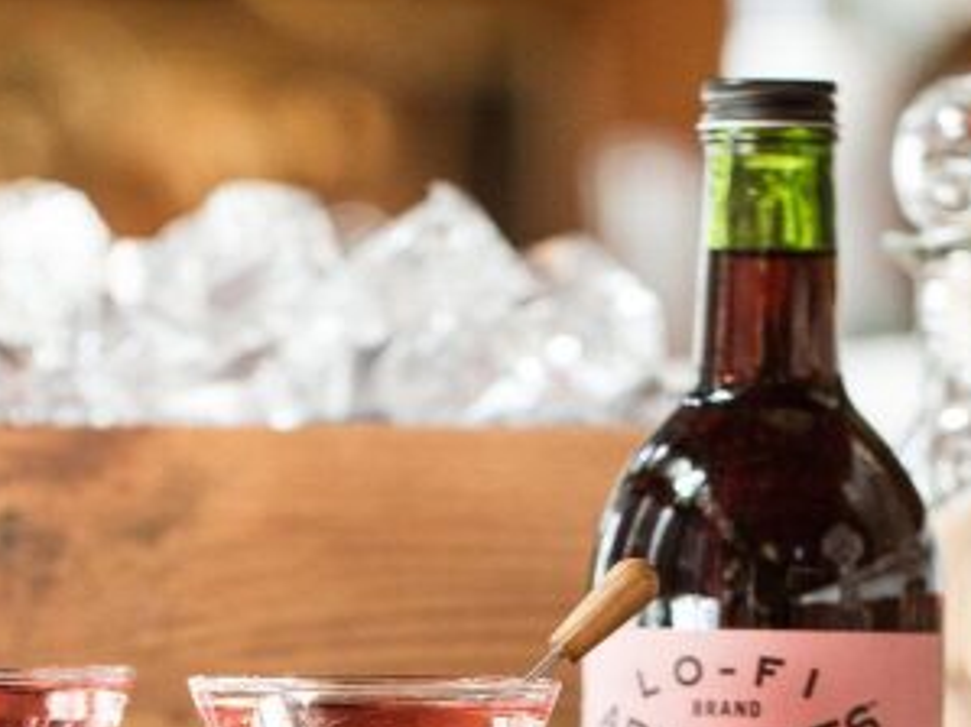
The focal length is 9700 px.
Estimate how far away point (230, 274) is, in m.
2.52
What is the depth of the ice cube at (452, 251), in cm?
251.9
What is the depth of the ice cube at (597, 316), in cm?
252.6
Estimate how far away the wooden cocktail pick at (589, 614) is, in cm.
208.7
